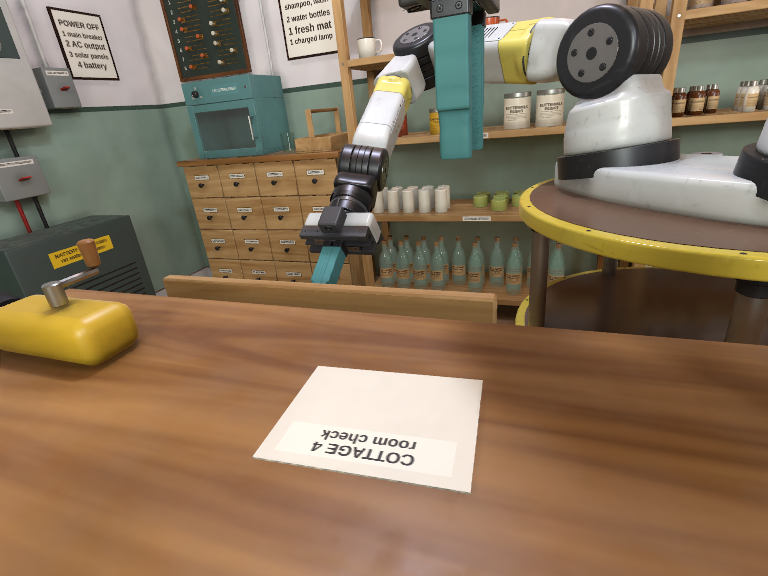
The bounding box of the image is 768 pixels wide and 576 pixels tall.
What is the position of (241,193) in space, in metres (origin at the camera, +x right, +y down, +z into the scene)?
(-0.797, -0.528, 2.340)

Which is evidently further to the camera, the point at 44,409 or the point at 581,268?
the point at 581,268

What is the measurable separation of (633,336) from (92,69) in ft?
9.552

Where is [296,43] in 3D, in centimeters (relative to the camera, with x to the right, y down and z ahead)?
(-46.9, -131.0, 224.2)

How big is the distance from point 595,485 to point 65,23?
2.969 m

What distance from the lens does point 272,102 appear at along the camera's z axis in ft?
7.544

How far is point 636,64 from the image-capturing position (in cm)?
56.7

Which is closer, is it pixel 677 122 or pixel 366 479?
pixel 366 479

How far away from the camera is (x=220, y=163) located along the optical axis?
2.289 metres

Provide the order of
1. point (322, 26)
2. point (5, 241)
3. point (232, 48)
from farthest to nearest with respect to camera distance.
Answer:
point (232, 48), point (322, 26), point (5, 241)

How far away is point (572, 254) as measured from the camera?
2206 millimetres

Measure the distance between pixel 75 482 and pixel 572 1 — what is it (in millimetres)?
2269

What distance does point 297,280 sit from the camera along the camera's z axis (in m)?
2.453

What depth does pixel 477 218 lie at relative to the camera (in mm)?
1928

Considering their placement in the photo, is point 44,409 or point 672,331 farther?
point 672,331

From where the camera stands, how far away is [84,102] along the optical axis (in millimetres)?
2254

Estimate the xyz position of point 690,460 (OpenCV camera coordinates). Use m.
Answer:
(0.151, 0.085, 0.206)

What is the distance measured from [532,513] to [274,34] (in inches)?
103.93

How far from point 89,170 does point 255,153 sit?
3.035 ft

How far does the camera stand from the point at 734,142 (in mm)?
1793

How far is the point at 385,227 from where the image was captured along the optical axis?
2454 millimetres

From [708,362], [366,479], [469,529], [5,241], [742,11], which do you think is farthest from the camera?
[5,241]

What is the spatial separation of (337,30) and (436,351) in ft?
6.238
